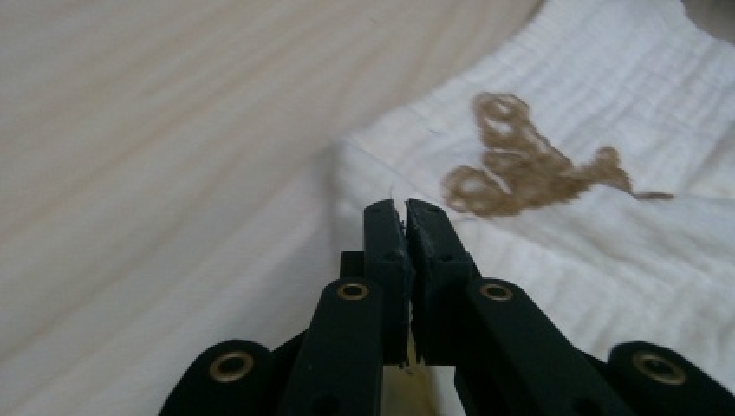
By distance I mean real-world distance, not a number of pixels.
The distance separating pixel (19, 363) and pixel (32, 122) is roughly 3.5 in.
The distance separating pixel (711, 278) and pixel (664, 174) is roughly 2.0 in.
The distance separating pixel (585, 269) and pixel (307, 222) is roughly 3.6 in.
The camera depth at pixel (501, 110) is 6.4 in.
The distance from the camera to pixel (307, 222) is 5.2 in.
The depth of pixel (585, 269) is 4.5 in.
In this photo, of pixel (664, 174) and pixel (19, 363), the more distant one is pixel (664, 174).
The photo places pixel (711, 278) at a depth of 4.6 in.
